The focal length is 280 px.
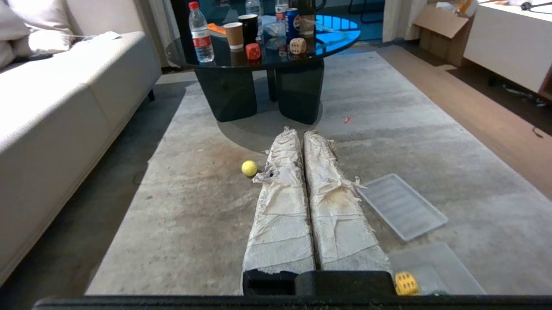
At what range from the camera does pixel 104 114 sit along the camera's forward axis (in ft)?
3.939

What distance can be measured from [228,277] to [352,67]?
1.773 m

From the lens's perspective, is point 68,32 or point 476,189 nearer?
point 476,189

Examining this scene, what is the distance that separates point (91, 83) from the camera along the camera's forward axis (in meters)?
1.131

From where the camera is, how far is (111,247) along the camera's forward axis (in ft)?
3.159

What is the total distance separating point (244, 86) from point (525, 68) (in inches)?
56.23

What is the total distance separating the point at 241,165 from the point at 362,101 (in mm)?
851

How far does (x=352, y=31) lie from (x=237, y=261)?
43.44 inches

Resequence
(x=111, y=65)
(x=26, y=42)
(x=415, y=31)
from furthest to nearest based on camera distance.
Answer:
(x=415, y=31)
(x=26, y=42)
(x=111, y=65)

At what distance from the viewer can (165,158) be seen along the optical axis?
134.9 centimetres

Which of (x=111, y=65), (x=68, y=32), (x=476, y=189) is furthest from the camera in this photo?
(x=68, y=32)

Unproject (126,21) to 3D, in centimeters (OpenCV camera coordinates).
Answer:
(-90.2, -82.9, 166.3)

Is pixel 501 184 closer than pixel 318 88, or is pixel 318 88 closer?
pixel 501 184

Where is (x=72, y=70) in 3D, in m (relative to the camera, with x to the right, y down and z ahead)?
(-0.888, -0.387, 1.206)

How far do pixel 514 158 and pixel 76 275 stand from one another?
1665 mm

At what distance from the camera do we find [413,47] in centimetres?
232.1

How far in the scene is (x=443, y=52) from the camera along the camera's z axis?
2.041 m

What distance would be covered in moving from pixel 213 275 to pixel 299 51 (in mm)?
839

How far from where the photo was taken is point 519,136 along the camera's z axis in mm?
1240

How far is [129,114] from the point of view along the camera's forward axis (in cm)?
140.3

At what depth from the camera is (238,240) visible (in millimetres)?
934

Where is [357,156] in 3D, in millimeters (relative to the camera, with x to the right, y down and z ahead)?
(355, -11, 1222)

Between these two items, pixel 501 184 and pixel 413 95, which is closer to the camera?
pixel 501 184
